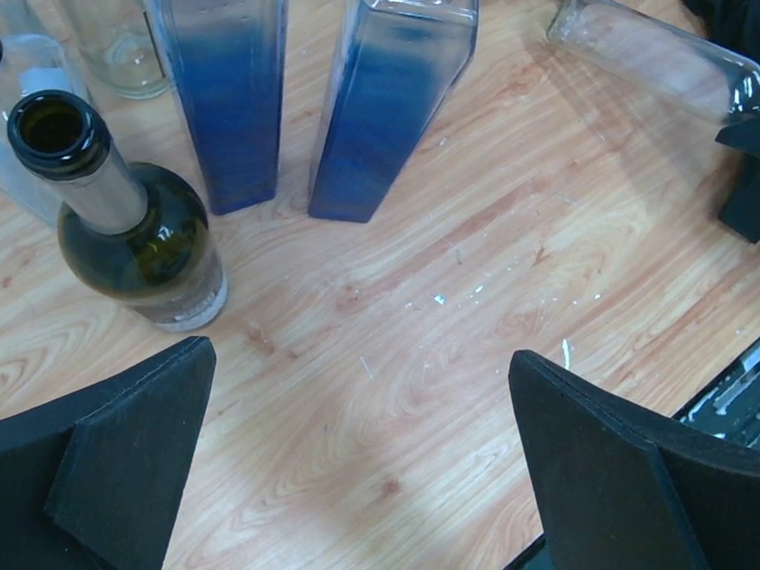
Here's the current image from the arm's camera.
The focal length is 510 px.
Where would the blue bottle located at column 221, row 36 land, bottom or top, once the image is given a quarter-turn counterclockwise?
bottom
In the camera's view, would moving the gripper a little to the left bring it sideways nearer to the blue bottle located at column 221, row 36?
yes
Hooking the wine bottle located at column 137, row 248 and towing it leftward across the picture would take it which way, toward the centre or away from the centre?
away from the centre
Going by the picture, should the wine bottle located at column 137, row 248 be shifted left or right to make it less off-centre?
right
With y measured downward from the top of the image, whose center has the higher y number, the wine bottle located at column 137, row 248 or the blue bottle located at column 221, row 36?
the wine bottle
